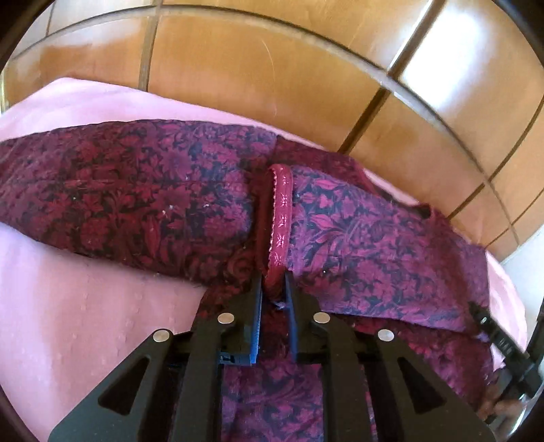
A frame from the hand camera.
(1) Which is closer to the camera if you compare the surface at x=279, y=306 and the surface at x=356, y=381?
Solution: the surface at x=356, y=381
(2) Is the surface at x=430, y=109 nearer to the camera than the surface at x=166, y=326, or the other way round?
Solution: the surface at x=166, y=326
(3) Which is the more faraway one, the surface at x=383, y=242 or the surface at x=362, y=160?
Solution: the surface at x=362, y=160
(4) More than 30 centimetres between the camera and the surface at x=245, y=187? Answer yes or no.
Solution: no
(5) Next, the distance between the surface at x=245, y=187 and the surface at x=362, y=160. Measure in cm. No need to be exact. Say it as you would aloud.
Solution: twenty-nine centimetres
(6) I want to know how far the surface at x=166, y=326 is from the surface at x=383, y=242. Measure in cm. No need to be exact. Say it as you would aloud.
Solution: sixteen centimetres
